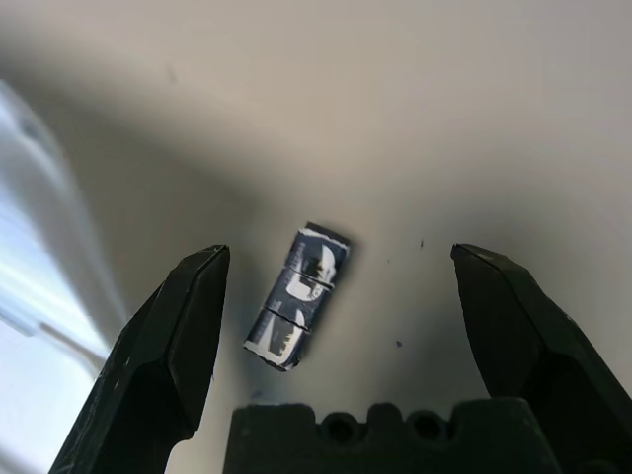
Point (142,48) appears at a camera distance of 14.7 centimetres.
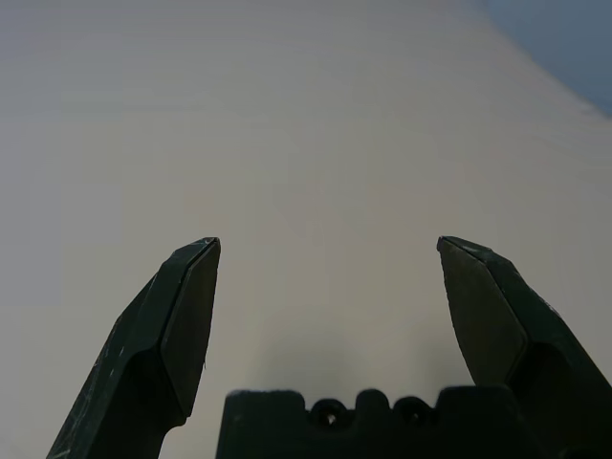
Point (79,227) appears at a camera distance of 27.4 centimetres.
